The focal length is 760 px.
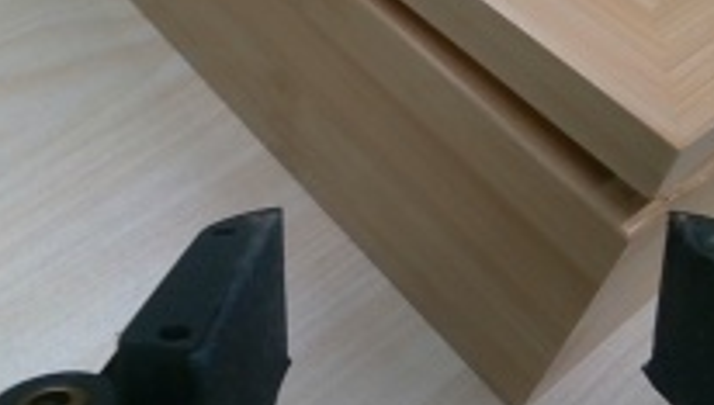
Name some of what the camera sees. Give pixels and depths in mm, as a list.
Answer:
- box (372, 112): 151 mm

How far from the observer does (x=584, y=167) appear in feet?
0.372

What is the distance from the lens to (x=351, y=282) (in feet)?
0.608

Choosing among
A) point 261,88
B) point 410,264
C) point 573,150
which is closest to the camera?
point 573,150

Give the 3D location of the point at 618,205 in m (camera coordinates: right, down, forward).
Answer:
(0.039, 0.001, 0.109)

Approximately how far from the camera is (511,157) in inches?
4.76

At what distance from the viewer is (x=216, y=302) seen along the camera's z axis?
7.7 centimetres

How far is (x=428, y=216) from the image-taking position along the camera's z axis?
0.506 ft

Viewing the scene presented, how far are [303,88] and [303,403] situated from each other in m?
0.070

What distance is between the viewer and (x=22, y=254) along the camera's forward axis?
7.33 inches

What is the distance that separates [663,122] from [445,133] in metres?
0.045

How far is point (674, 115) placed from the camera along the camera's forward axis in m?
0.096

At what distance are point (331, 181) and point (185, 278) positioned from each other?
0.103 meters

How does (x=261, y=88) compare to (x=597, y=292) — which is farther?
(x=261, y=88)

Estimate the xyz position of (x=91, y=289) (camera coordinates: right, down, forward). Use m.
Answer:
(-0.062, 0.021, 0.181)

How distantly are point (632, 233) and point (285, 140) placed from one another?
0.108 m

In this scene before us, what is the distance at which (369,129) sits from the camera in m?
0.156

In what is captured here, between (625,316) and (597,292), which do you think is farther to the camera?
(625,316)
